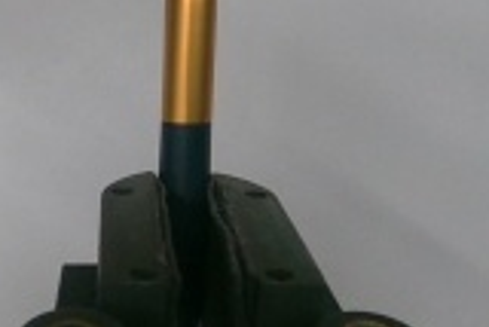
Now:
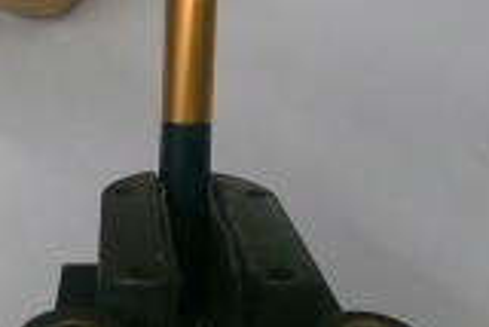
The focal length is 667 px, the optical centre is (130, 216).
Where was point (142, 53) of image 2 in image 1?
out of view
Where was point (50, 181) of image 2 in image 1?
[24, 122]
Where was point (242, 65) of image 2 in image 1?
out of view
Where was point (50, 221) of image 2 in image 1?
[25, 168]
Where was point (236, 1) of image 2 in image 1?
out of view
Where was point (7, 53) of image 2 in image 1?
out of view
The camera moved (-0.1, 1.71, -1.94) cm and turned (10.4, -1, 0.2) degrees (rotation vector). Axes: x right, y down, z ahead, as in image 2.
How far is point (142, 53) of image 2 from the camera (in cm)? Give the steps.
In image 1: out of view, so can't triangulate
Estimated depth: about 19.9 cm
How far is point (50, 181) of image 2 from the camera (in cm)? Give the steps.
In image 1: (24, 122)
Lens distortion: small
With the camera's turn undone = (24, 122) rotated by (-10.4, 1, -0.2) degrees = (37, 244)
Parallax in y = 244 - 181 = 63 px
Pixels from centre = 244 - 216 = 28 px
Depth = (focal length * move down - pixels from centre * move ahead) / parallax = (667 * 1.71 - 28 * (-1.94)) / 63 = (1140.57 - (-54.32)) / 63 = 1194.89 / 63 = 19.0 cm
